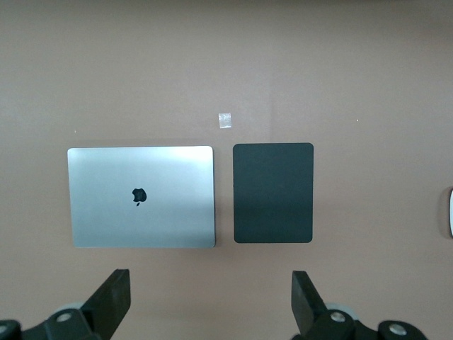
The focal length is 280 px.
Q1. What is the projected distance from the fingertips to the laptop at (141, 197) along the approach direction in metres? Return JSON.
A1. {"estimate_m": 0.402}

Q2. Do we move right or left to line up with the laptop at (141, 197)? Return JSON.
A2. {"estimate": "left"}

